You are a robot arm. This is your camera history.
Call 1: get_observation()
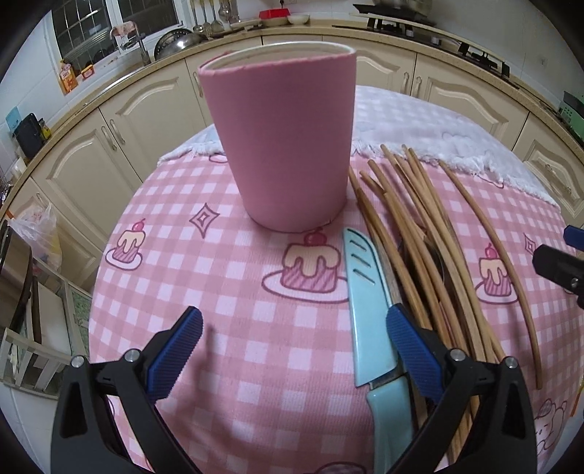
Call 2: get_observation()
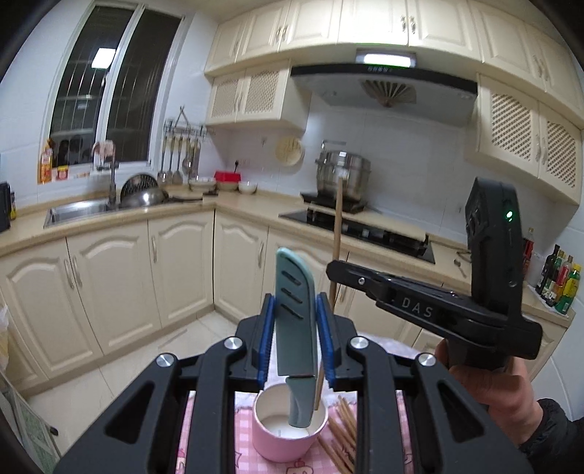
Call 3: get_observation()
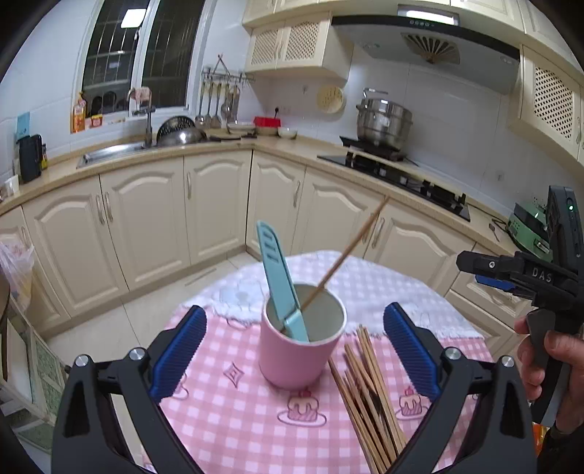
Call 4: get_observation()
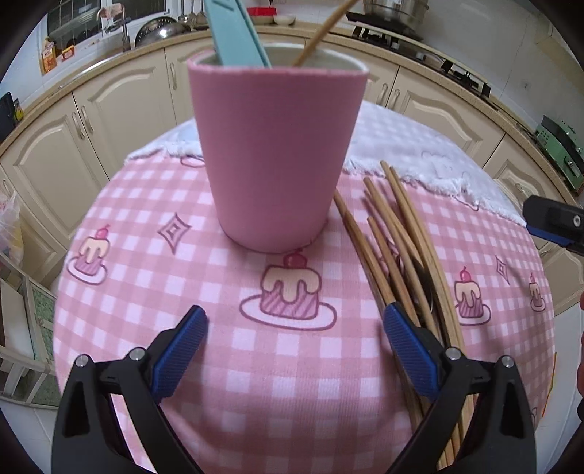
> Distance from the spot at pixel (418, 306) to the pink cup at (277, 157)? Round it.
12 centimetres
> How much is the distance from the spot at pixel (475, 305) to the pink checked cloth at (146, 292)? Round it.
24 centimetres
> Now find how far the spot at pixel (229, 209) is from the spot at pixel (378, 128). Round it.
24 centimetres
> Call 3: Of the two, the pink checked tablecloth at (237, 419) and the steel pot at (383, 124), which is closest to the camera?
The pink checked tablecloth
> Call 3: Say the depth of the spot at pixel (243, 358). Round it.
25 centimetres
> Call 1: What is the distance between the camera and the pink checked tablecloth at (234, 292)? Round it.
13 centimetres
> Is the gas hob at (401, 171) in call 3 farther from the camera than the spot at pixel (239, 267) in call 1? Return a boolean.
True
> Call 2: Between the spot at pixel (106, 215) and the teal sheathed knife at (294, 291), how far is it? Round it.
106 centimetres
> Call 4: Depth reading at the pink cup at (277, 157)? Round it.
8 centimetres
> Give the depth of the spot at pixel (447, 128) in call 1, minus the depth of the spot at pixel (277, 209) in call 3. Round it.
-103 centimetres
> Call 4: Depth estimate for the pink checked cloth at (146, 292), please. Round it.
12 centimetres
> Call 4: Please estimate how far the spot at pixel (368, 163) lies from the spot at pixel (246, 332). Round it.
18 centimetres
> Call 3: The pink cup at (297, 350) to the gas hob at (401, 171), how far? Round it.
91 centimetres
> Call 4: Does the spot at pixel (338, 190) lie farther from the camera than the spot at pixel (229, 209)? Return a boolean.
True
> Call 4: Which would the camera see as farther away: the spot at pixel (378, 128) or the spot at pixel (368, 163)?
The spot at pixel (378, 128)
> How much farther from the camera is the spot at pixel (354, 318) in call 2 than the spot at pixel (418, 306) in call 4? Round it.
80 centimetres
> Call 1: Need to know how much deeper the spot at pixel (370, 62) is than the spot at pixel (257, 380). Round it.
49 centimetres
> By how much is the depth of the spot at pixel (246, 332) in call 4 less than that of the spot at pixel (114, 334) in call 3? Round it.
70 centimetres
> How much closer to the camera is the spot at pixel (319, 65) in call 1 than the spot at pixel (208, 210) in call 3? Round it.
114 centimetres
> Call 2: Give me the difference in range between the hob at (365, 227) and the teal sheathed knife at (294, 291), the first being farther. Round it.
84 centimetres
